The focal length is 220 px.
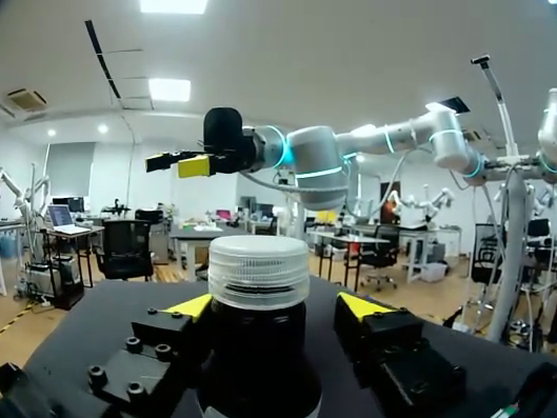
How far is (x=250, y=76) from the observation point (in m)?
1.830

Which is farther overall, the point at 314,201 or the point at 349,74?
the point at 349,74

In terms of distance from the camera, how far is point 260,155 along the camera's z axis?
381 mm

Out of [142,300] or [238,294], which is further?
[142,300]

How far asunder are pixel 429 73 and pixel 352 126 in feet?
4.828

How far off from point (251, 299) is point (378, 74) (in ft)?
7.502

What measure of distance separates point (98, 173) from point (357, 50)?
3644 mm

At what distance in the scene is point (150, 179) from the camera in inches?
114.36

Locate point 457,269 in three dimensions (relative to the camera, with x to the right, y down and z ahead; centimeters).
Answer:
(352.9, 117.0, 322.8)

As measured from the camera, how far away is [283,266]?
73 mm

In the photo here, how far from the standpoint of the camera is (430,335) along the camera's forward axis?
0.273 m

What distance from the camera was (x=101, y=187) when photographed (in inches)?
101.18

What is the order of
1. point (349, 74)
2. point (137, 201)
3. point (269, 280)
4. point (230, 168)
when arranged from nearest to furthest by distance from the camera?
point (269, 280) < point (230, 168) < point (349, 74) < point (137, 201)

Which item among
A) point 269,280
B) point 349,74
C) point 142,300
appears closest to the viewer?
point 269,280

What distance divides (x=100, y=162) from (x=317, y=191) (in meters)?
3.584

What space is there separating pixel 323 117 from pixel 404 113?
1.082 m

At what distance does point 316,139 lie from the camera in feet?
1.290

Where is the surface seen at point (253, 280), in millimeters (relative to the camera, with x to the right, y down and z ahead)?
(-8, 24, 72)

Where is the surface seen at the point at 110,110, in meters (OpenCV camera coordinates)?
(-2.064, -1.229, 1.964)

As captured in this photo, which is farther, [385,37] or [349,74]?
[349,74]

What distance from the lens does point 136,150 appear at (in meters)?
2.810

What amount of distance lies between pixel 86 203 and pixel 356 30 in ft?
12.682

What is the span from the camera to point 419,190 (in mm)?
4438
